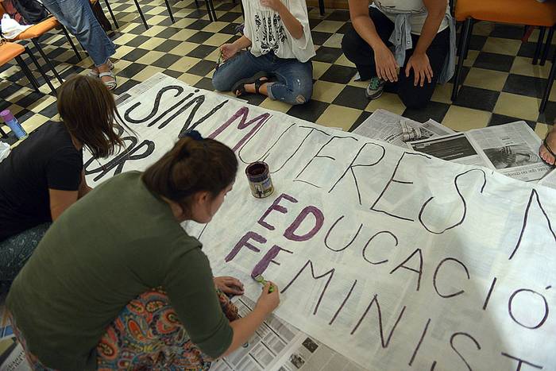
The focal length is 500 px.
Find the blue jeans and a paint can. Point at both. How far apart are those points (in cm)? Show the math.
Blue jeans: at (276, 67), depth ≈ 247.1 cm
Paint can: at (260, 179), depth ≈ 186.2 cm
Gap in the image plane ≈ 56.0 cm
Depth gap = 247.1 - 186.2 = 60.9 cm
Straight-line distance = √(gap in the image plane² + depth gap²) = √(56.0² + 60.9²) = 82.7 cm
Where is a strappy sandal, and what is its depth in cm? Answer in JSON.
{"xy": [251, 79], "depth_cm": 253.9}
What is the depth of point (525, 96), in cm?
213.3
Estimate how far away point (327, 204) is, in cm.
183.8
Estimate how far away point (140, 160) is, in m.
2.265
